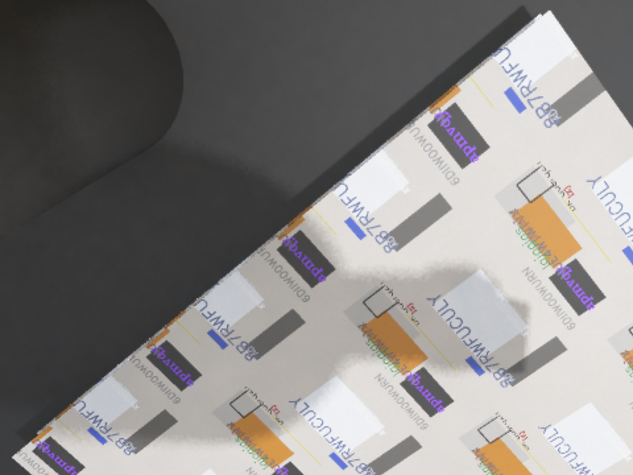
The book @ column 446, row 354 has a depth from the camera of 176 mm.
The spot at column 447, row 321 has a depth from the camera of 173 mm.
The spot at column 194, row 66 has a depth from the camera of 180 mm.
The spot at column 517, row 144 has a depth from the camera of 155 mm.
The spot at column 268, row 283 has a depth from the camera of 179 mm.
